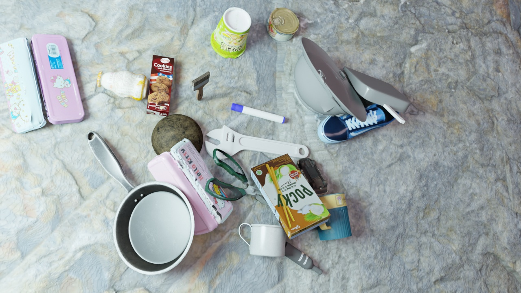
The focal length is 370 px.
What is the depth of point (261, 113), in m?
0.957
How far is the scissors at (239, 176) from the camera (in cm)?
88.8
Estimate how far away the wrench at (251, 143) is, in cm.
94.2
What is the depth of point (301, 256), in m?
0.877
